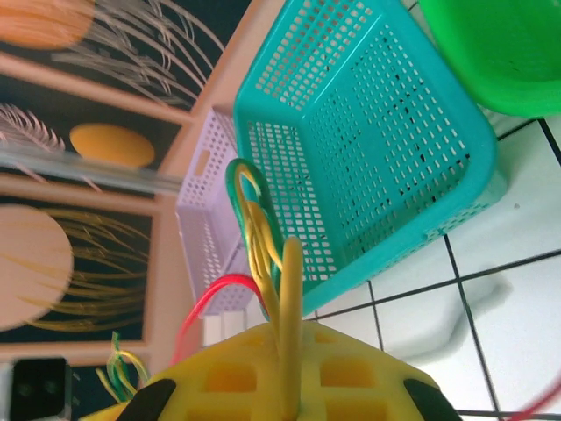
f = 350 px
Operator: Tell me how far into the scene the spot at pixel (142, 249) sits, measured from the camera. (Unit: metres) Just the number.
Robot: 0.849
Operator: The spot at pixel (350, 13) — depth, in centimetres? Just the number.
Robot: 42.1
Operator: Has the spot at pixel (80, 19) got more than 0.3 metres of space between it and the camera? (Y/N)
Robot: Y
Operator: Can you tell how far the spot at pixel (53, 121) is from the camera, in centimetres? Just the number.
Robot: 70.4
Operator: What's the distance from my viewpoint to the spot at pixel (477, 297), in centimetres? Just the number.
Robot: 27.7
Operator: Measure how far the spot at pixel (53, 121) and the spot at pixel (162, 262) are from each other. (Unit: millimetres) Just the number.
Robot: 389
